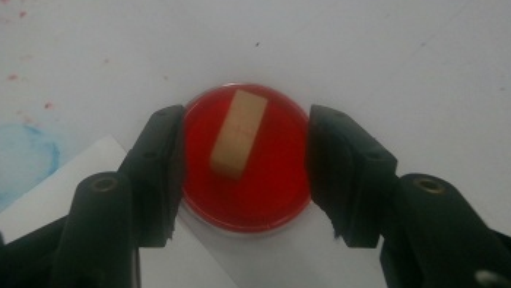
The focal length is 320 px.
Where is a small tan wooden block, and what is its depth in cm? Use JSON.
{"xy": [240, 127], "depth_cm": 13.9}
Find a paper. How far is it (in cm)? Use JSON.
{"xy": [181, 272], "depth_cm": 14.9}
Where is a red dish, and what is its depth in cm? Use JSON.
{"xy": [248, 205], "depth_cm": 14.9}
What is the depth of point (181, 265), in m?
0.151
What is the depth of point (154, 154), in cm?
7.8
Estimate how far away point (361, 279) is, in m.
0.153
